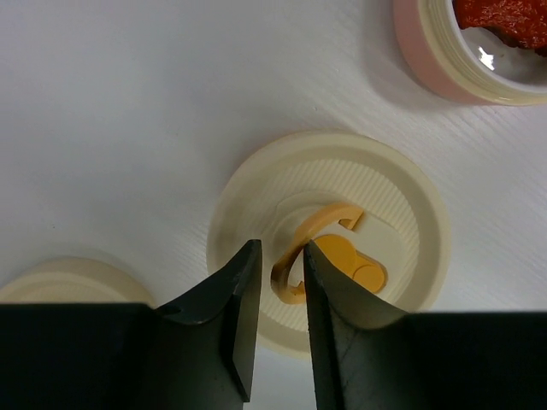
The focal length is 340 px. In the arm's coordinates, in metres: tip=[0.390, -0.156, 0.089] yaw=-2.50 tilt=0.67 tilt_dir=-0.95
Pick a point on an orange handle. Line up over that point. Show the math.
Orange handle: pixel (348, 213)
Spot straight below the gripper: (280, 245)
Gap right in the picture ≈ 0.031 m
Gap up in the picture ≈ 0.014 m
Picture right, in the arm's axes = (cos(yaw), sin(yaw)) = (cos(-2.50), sin(-2.50)) = (-0.801, -0.598)
Picture up, in the arm's axes = (-sin(yaw), cos(yaw)) = (0.598, -0.801)
Move = gap right × picture right + gap up × picture up = 0.031 × (-0.801, -0.598) + 0.014 × (0.598, -0.801) = (-0.016, -0.030) m
New position = tip + move = (0.390, -0.156) + (-0.016, -0.030) = (0.374, -0.186) m
Distance to move = √((-0.016)² + (-0.030)²) = 0.034 m
Lined up before the move (within 0.02 m)? 0.034 ≥ 0.02, so no
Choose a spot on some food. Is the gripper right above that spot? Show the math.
Food: pixel (517, 21)
Spot straight below the gripper: (280, 245)
Gap right in the picture ≈ 0.119 m
Gap up in the picture ≈ 0.104 m
Picture right, in the arm's axes = (cos(yaw), sin(yaw)) = (cos(-2.50), sin(-2.50)) = (-0.801, -0.598)
Picture up, in the arm's axes = (-sin(yaw), cos(yaw)) = (0.598, -0.801)
Move = gap right × picture right + gap up × picture up = 0.119 × (-0.801, -0.598) + 0.104 × (0.598, -0.801) = (-0.033, -0.154) m
New position = tip + move = (0.390, -0.156) + (-0.033, -0.154) = (0.357, -0.310) m
Distance to move = √((-0.033)² + (-0.154)²) = 0.157 m
Lined up (within 0.02 m)? 0.157 ≥ 0.02, so no
